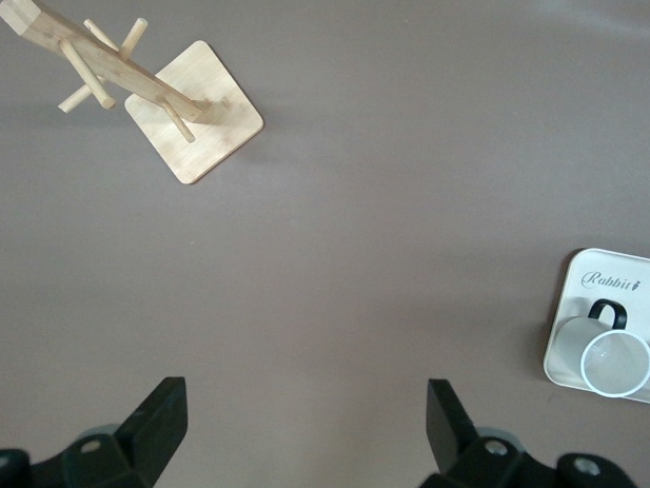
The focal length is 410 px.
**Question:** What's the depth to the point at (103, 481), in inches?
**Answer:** 3.4 inches

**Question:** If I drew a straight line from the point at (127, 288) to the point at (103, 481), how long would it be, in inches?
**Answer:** 25.4 inches

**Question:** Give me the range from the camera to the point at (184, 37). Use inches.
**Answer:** 24.6 inches

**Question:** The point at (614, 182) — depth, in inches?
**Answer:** 23.8 inches

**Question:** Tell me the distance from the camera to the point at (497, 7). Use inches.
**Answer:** 23.3 inches

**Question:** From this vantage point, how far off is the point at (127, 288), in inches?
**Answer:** 26.4 inches

